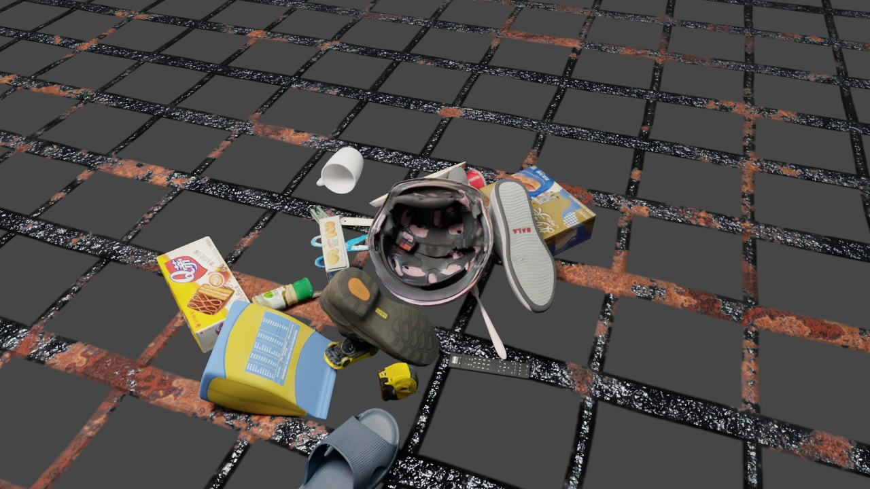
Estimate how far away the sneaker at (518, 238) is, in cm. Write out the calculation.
Opposite edges: (495, 182), (546, 310)
Actual size across the line of sight ≈ 26.8 cm
Size in pixels = √((546 − 495)² + (310 − 182)²) = 138 px
Focal length ≈ 620 px
Depth = focal length × actual size / size in pixels = 620 × 26.8 / 138 = 120.4 cm
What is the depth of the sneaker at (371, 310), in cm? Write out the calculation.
Opposite edges: (327, 284), (435, 361)
Actual size across the line of sight ≈ 22.6 cm
Size in pixels = √((435 − 327)² + (361 − 284)²) = 133 px
Depth = focal length × actual size / size in pixels = 620 × 22.6 / 133 = 105.4 cm
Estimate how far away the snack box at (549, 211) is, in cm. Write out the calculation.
Opposite edges: (531, 166), (574, 246)
Actual size across the line of sight ≈ 19.3 cm
Size in pixels = √((574 − 531)² + (246 − 166)²) = 91 px
Depth = focal length × actual size / size in pixels = 620 × 19.3 / 91 = 131.5 cm
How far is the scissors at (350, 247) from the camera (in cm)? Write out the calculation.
Opposite edges: (310, 242), (365, 240)
Actual size across the line of sight ≈ 11.4 cm
Size in pixels = √((365 − 310)² + (242 − 240)²) = 55 px
Depth = focal length × actual size / size in pixels = 620 × 11.4 / 55 = 128.5 cm
